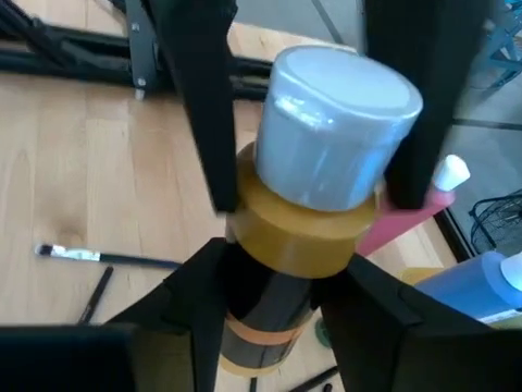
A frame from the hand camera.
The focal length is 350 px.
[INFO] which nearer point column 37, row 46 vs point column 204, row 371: point column 204, row 371
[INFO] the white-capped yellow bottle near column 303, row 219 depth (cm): 7.0
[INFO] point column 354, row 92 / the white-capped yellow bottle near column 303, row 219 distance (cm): 2.5
